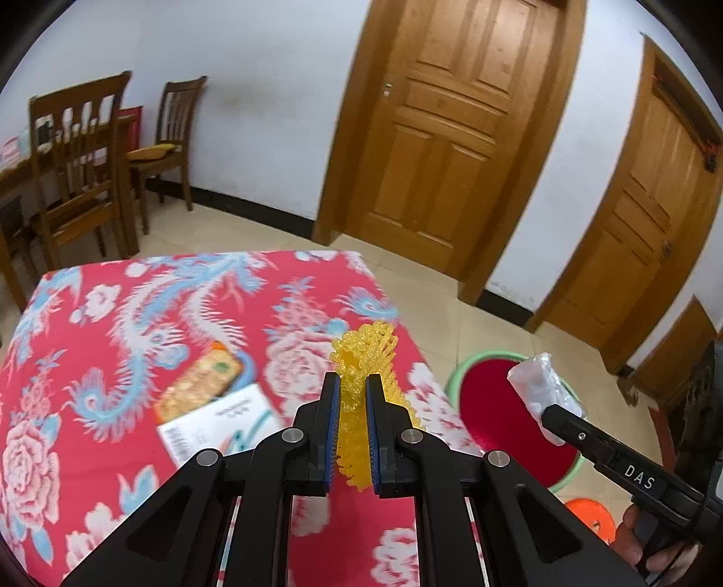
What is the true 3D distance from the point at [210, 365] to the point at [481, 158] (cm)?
Roughly 149.0 cm
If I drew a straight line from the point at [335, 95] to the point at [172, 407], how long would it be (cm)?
Roughly 140.2 cm
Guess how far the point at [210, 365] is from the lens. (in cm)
Roughly 22.3 cm
